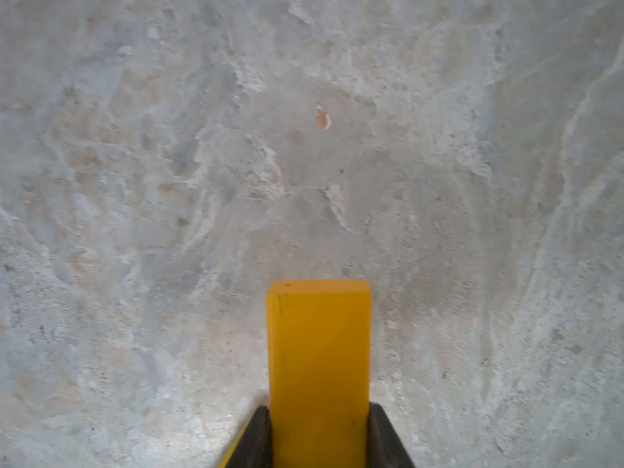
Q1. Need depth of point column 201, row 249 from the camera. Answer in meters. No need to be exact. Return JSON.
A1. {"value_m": 0.15}

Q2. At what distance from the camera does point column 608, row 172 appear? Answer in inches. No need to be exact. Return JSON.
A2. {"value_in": 6}

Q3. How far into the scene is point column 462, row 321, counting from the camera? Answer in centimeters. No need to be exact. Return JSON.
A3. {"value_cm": 16}

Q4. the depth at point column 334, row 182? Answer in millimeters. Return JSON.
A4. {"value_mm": 157}

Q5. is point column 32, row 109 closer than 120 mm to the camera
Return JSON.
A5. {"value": false}

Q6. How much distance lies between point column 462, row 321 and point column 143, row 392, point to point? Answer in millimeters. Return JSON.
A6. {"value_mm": 173}

